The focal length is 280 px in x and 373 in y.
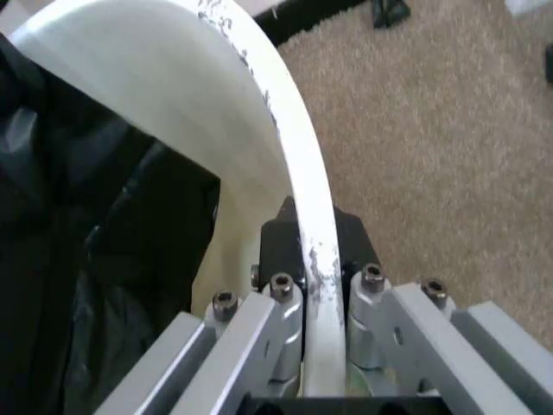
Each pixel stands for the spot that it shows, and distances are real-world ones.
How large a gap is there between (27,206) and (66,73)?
0.072 m

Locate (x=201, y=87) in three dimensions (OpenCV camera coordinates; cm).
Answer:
(-4.1, -5.2, 15.9)

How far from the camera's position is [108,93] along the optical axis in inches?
7.00

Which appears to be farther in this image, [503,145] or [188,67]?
[503,145]

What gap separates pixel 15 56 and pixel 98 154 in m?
0.060

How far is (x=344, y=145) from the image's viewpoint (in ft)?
1.282

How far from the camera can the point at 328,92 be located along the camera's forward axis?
1.375ft

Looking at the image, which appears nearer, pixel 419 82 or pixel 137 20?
pixel 137 20

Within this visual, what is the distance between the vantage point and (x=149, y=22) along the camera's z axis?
138 millimetres

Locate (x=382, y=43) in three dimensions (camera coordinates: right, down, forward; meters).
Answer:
(0.162, -0.185, 0.416)

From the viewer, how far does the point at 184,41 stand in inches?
5.39

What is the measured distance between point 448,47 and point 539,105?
0.119 metres

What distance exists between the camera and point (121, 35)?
0.148m

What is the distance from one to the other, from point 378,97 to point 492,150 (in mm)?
146

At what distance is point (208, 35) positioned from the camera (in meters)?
0.125

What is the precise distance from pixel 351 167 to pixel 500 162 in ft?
0.565

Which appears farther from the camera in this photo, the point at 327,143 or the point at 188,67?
the point at 327,143

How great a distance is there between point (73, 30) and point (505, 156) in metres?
0.422

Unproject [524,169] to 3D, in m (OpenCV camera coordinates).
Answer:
(0.289, -0.035, 0.321)

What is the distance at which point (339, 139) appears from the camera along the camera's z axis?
395 mm

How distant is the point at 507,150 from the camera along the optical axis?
1.086 ft

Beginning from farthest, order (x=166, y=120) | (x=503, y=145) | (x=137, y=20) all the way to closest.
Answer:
(x=503, y=145)
(x=166, y=120)
(x=137, y=20)

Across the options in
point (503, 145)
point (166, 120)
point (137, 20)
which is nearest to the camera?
point (137, 20)
